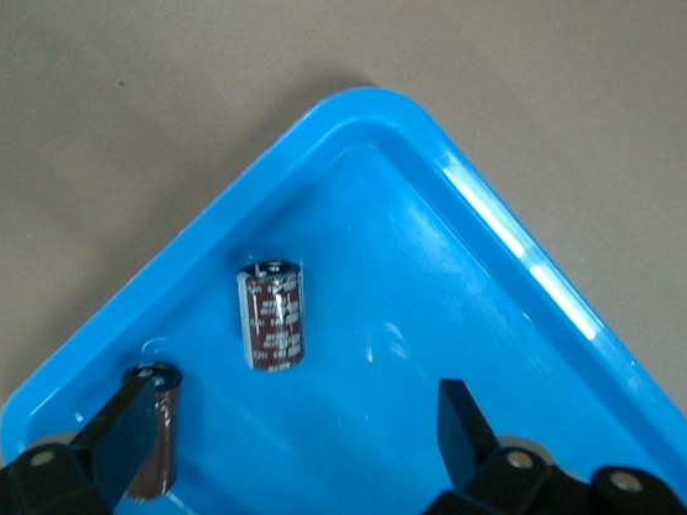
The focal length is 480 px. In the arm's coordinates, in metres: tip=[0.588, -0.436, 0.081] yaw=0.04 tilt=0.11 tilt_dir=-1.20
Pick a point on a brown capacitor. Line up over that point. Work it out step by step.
Brown capacitor: pixel (154, 480)
Where the gripper would land: (300, 333)
Offset right in the picture ≈ -0.075 m
Offset up in the picture ≈ -0.076 m
Picture right, in the arm's axes = (cos(yaw), sin(yaw)) = (cos(0.04), sin(0.04)) = (0.999, 0.040)
Picture up, in the arm's axes = (-sin(yaw), cos(yaw)) = (-0.040, 0.999)
Move = offset right × picture right + offset up × picture up = -0.075 × (0.999, 0.040) + (-0.076) × (-0.040, 0.999) = (-0.072, -0.079) m
Target = tip + move = (0.588, -0.436) + (-0.072, -0.079) = (0.516, -0.515) m
Distance to move = √((-0.072)² + (-0.079)²) = 0.107 m
Lined up before the move (within 0.02 m)? 0.107 ≥ 0.02, so no
